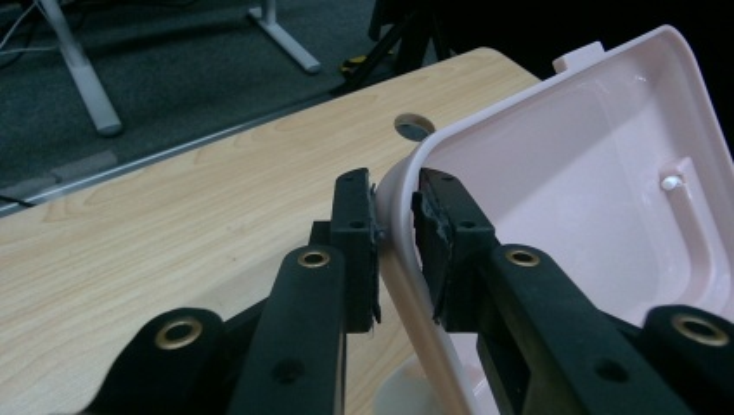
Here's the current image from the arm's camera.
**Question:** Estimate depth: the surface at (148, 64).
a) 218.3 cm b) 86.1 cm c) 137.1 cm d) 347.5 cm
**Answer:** c)

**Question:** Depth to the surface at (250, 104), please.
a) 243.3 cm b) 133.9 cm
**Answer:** b)

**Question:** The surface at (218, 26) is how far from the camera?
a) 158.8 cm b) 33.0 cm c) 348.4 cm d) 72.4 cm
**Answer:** a)

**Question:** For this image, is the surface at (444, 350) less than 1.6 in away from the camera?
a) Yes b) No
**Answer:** b)

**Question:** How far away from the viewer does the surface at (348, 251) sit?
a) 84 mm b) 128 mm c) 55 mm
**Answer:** a)

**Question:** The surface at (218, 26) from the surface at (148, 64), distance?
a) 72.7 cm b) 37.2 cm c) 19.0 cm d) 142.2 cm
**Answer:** b)

